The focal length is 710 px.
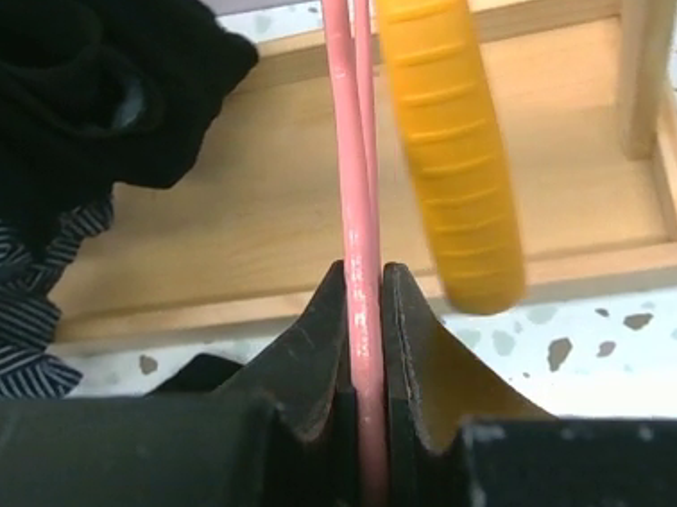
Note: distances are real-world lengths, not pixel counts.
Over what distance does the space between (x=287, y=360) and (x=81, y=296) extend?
22.91 inches

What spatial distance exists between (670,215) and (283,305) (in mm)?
275

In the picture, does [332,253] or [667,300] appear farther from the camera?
[332,253]

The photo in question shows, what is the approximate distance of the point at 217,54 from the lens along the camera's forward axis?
507mm

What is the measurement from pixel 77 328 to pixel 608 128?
17.42 inches

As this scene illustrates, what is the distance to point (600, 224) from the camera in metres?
0.503

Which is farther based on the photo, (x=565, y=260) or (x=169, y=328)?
(x=169, y=328)

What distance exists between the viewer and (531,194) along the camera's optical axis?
0.526 metres

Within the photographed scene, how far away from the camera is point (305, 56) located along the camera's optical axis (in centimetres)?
59.3

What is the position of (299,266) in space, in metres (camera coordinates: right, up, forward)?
(-0.030, -0.009, 0.573)

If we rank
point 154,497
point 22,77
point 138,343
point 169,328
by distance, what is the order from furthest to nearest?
point 138,343 > point 169,328 > point 22,77 > point 154,497

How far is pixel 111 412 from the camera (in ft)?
0.115

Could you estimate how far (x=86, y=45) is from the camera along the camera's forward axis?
1.278ft

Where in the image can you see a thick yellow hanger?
(428, 24)

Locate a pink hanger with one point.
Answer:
(339, 24)

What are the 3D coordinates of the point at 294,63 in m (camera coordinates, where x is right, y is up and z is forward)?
(-0.038, 0.164, 0.601)

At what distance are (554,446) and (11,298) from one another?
545 millimetres

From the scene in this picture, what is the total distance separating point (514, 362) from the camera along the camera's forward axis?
1.652 feet

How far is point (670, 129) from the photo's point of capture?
1.502ft
